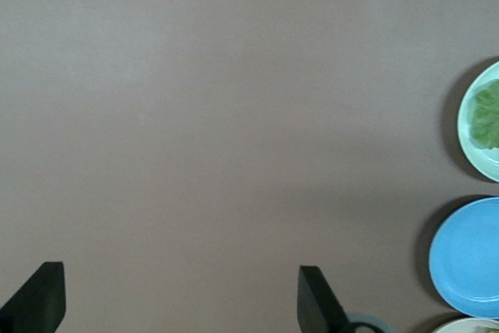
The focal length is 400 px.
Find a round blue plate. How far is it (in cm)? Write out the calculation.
Location: (483, 258)
Edges: (480, 199), (480, 316)
Size in the image = 316 - 199 = 117 px
True size: about 18.9 cm
Depth = focal length * true size / size in the image = 400 * 18.9 / 117 = 64.6 cm
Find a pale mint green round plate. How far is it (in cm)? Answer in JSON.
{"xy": [480, 154], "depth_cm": 60.5}
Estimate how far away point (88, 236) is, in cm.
66.2
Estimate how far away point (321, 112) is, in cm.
61.9
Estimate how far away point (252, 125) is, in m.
0.63
